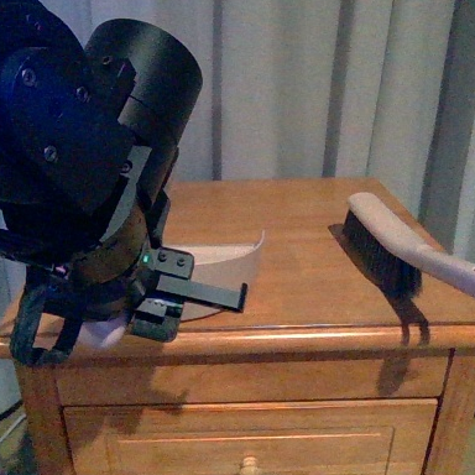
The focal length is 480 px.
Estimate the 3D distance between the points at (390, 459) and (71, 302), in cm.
45.5
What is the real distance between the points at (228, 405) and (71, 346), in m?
0.279
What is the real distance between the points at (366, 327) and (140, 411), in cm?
23.3
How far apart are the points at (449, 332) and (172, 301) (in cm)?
29.9
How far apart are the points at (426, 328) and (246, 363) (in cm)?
17.6
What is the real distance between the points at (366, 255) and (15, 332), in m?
0.418
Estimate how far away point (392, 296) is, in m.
0.489
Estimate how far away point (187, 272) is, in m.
0.317
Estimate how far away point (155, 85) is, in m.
0.217
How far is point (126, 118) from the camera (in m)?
0.210
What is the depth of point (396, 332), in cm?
45.6
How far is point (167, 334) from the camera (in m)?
0.306
